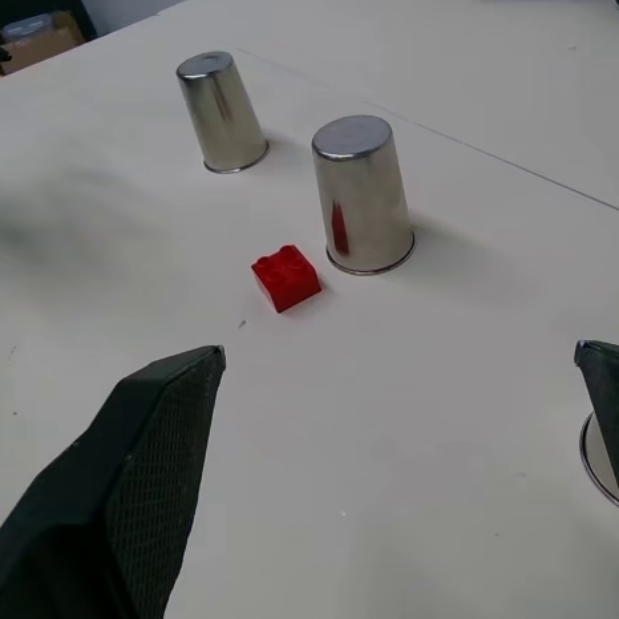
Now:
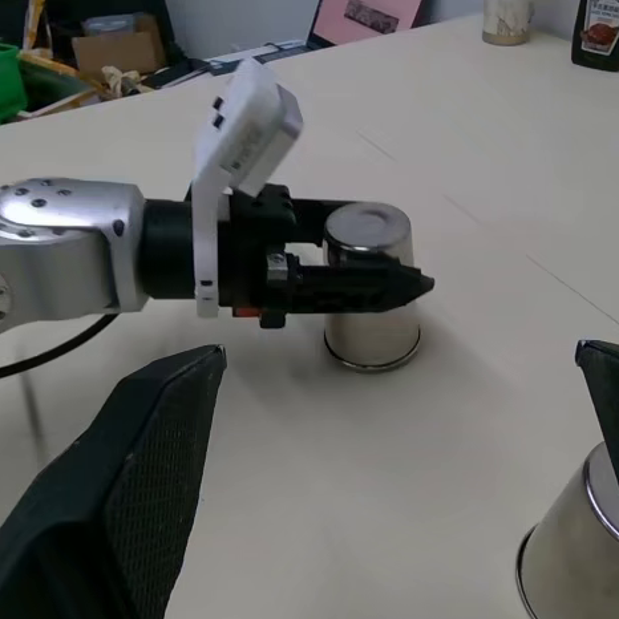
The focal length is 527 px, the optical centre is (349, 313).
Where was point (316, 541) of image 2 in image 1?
[193, 272]
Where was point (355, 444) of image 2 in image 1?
[221, 220]
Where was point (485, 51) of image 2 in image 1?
out of view
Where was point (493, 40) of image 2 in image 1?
out of view
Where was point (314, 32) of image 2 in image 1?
out of view
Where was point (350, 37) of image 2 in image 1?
out of view
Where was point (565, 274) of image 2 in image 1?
[383, 92]
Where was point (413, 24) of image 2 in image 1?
out of view
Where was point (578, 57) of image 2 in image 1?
out of view
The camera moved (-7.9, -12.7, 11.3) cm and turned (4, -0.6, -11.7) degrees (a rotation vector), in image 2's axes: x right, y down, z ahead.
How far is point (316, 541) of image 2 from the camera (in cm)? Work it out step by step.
Match in image 1: (193, 272)
Lens distortion: small
With the camera's turn undone = (193, 272) rotated by (-4, 0.6, 11.7) degrees = (207, 279)
Parallax in y = 279 − 541 = -262 px
Pixels from centre = 279 − 313 = -34 px
Depth = (focal length × move down − pixels from centre × move ahead) ÷ parallax = (527 × (-12.7) − (-34) × 11.3) ÷ (-262) = (-6692.9 − (-384.2)) ÷ (-262) = -6308.7 ÷ (-262) = 24.1 cm
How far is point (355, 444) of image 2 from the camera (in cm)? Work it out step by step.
Match in image 1: (221, 220)
Lens distortion: small
With the camera's turn undone = (221, 220) rotated by (-4, 0.6, 11.7) degrees = (246, 234)
Parallax in y = 234 − 444 = -210 px
Pixels from centre = 234 − 313 = -79 px
Depth = (focal length × move down − pixels from centre × move ahead) ÷ parallax = (527 × (-12.7) − (-79) × 11.3) ÷ (-210) = (-6692.9 − (-892.7)) ÷ (-210) = -5800.2 ÷ (-210) = 27.6 cm
